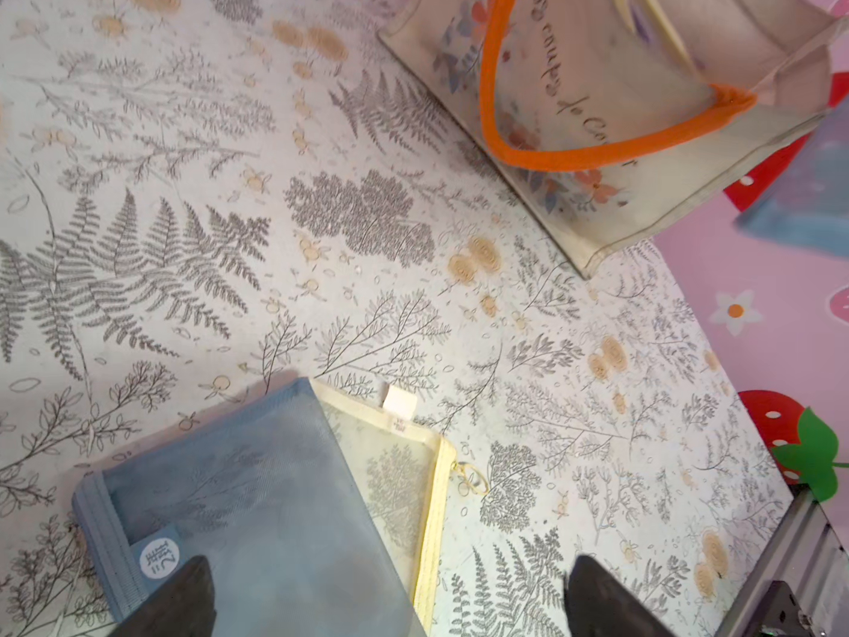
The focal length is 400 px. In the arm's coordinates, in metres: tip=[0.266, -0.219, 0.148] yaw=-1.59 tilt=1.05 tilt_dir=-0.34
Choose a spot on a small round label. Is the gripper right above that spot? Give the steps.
Small round label: at (160, 552)
Going straight down, the gripper lands at: (268, 574)
Offset right in the image: about -0.050 m
Offset up in the image: about 0.008 m
Image right, in the arm's axes = (cos(yaw), sin(yaw)) = (cos(-1.59), sin(-1.59)) = (-0.019, -1.000)
Image up, in the arm's axes = (-sin(yaw), cos(yaw)) = (1.000, -0.019)
Move = offset right * image right + offset up * image up = -0.050 * (-0.019, -1.000) + 0.008 * (1.000, -0.019) = (0.009, 0.050) m
Goal = tip + move = (0.266, -0.219) + (0.009, 0.050) = (0.275, -0.169) m
Distance to move = sqrt(0.009^2 + 0.050^2) = 0.051 m
Lined up (within 0.02 m)? 0.051 >= 0.02, so no
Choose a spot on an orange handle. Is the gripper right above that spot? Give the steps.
Orange handle: at (733, 100)
Going straight down, the gripper lands at: (268, 574)
Offset right in the image: about 0.205 m
Offset up in the image: about 0.239 m
Image right, in the arm's axes = (cos(yaw), sin(yaw)) = (cos(-1.59), sin(-1.59)) = (-0.019, -1.000)
Image up, in the arm's axes = (-sin(yaw), cos(yaw)) = (1.000, -0.019)
Move = offset right * image right + offset up * image up = 0.205 * (-0.019, -1.000) + 0.239 * (1.000, -0.019) = (0.235, -0.210) m
Goal = tip + move = (0.266, -0.219) + (0.235, -0.210) = (0.501, -0.429) m
Distance to move = sqrt(0.235^2 + (-0.210)^2) = 0.315 m
Lined up (within 0.02 m)? 0.315 >= 0.02, so no
